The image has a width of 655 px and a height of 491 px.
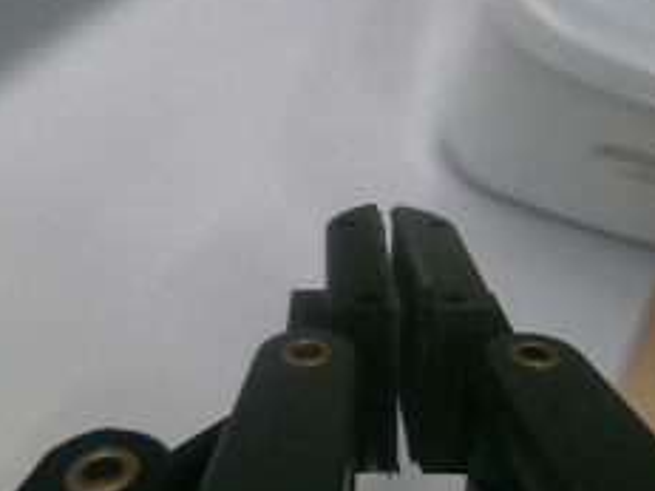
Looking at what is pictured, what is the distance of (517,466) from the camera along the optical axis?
0.063 m

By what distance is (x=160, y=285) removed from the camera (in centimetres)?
15.9

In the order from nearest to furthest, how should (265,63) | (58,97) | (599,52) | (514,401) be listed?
1. (514,401)
2. (599,52)
3. (58,97)
4. (265,63)

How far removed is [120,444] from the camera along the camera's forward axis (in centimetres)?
6.4

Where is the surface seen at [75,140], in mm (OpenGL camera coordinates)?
(-73, 30, -179)

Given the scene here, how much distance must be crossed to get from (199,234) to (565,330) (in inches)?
4.20

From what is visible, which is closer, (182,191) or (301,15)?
(182,191)

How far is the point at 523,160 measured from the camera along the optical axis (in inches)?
6.84

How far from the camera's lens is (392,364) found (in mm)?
83

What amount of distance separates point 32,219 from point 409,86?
0.128 m

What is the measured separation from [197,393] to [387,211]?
0.077 metres

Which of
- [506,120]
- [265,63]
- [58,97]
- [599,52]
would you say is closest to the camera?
[599,52]

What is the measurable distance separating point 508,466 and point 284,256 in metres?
0.108

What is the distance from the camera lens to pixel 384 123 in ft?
0.668

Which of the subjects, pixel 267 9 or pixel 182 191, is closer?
pixel 182 191

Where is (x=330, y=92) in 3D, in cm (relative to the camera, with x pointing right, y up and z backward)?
(0.1, 5.1, -20.7)

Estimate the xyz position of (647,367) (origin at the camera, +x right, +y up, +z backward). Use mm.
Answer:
(94, -36, -176)

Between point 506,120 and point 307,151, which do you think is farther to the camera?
point 307,151

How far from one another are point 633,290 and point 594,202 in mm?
32

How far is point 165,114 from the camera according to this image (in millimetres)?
190

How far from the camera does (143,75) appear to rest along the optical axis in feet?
0.648

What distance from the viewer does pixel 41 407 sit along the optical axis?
139 millimetres
